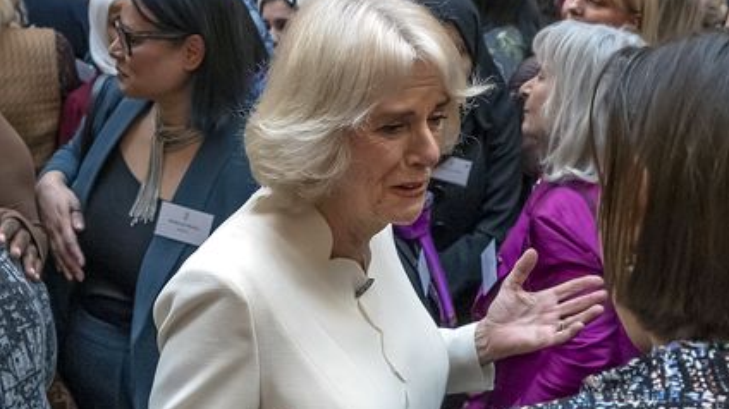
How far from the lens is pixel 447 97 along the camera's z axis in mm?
2021

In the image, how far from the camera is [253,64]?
10.3ft

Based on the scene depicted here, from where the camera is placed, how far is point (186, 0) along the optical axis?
3.01 m

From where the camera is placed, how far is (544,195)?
2750mm

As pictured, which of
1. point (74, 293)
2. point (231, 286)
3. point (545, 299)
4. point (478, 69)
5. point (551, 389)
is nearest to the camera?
point (231, 286)

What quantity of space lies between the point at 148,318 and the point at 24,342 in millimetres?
527

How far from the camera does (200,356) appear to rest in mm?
1743

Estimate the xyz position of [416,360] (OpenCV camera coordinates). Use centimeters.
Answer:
(9, 27, 202)

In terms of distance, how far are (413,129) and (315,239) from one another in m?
0.25

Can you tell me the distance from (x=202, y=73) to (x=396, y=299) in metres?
1.14

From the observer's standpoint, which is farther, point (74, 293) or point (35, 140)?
point (35, 140)

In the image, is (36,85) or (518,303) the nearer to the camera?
(518,303)

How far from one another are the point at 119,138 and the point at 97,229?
0.84 ft

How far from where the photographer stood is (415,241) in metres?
3.24

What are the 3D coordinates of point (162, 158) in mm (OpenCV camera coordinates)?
(-517, -116, 3003)

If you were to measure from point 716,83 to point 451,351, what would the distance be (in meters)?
1.24

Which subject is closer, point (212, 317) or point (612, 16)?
point (212, 317)

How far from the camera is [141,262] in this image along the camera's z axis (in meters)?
2.94

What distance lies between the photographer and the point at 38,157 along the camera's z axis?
454 centimetres

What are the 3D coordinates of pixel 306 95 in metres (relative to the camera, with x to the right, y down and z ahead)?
(-0.09, -0.18, 1.89)

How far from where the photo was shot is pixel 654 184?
1.09 metres

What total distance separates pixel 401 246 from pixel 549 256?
64cm

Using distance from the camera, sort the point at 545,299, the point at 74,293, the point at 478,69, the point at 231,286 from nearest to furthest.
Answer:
the point at 231,286, the point at 545,299, the point at 74,293, the point at 478,69
